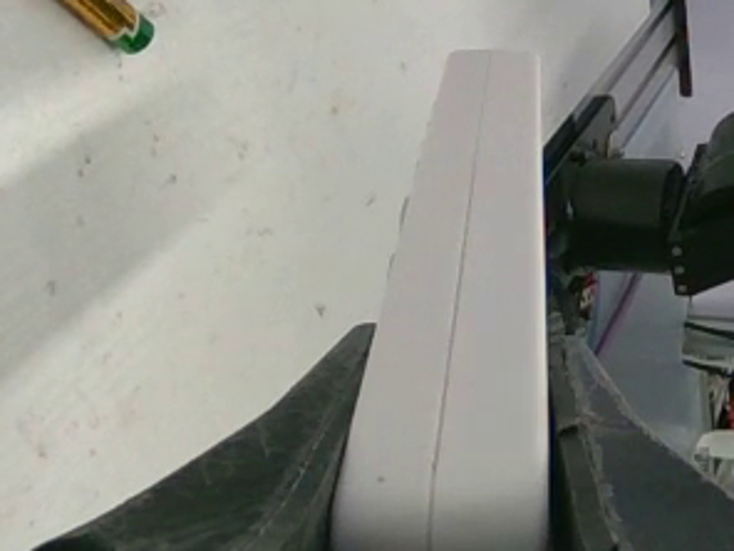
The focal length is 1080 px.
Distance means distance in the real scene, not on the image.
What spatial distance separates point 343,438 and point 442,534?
1.9cm

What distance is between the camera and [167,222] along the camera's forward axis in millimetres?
306

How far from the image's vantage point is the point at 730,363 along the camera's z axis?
90.8 cm

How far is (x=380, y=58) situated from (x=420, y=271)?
11.16 inches

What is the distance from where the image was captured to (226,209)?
32.8cm

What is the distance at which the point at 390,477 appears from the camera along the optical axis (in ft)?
0.304

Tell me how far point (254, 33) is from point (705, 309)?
66.5 centimetres

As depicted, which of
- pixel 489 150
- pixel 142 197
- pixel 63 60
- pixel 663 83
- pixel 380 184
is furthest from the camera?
pixel 663 83

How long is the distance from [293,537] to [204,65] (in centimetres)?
25.1

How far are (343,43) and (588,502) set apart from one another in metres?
0.314

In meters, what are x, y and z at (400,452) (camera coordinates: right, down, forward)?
(0.003, 0.016, 0.096)

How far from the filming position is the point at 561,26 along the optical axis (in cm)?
58.1

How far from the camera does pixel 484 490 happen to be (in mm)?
90

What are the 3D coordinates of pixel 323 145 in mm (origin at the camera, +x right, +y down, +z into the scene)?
(-14, -45, 374)

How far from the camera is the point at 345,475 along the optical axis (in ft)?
0.306

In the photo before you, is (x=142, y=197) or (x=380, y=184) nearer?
(x=142, y=197)

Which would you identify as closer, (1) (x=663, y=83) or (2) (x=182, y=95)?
(2) (x=182, y=95)

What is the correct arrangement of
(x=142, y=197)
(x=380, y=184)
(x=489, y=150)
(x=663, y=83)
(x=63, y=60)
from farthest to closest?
(x=663, y=83) → (x=380, y=184) → (x=142, y=197) → (x=63, y=60) → (x=489, y=150)

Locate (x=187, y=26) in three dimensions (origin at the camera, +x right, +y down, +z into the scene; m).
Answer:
(-0.049, -0.070, 0.307)

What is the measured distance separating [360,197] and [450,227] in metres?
0.257

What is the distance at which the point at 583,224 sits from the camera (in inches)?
21.89

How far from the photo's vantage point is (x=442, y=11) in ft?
1.474
